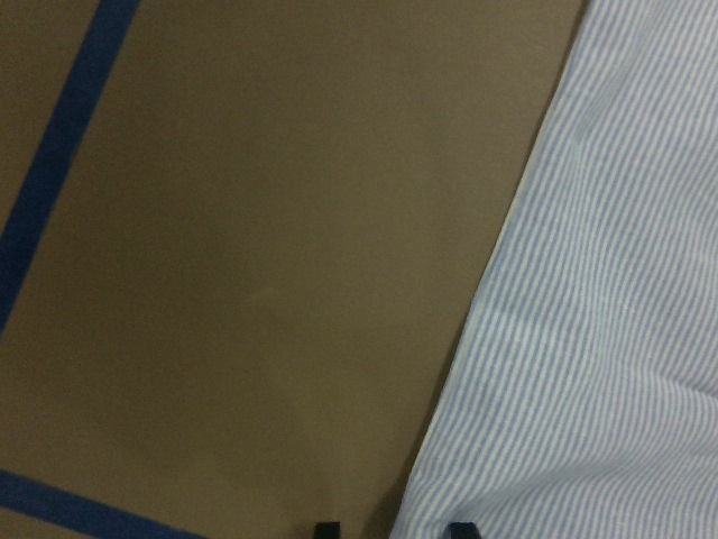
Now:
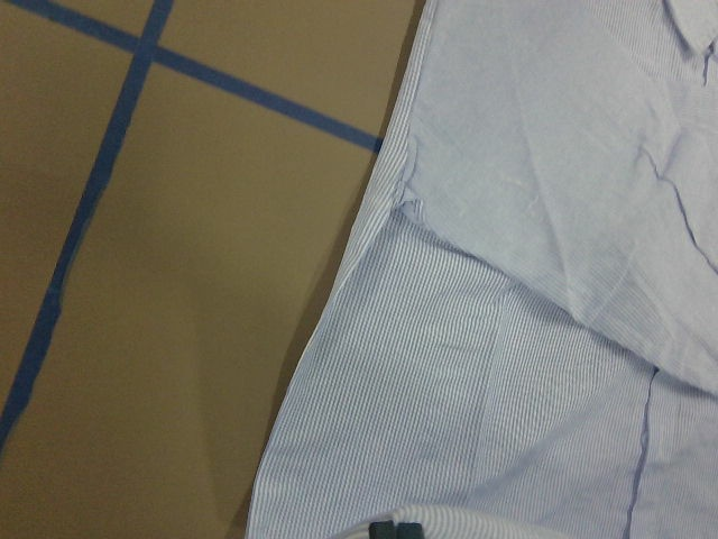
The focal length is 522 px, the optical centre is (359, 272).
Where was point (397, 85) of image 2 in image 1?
out of view
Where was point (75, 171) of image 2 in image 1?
out of view
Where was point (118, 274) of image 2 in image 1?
out of view
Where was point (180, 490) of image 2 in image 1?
[453, 24]
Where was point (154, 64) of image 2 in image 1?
out of view
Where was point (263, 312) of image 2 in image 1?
out of view
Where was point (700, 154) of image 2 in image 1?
out of view
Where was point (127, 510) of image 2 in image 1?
[367, 36]
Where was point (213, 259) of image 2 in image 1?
out of view
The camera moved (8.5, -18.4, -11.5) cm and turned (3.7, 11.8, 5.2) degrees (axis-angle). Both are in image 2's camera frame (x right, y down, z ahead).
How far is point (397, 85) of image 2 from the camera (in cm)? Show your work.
Match in image 1: out of view, so can't triangulate
Depth by eye ~ 33.5 cm
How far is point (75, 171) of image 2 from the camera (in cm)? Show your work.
Match in image 1: out of view, so can't triangulate
Depth by eye ~ 27.7 cm
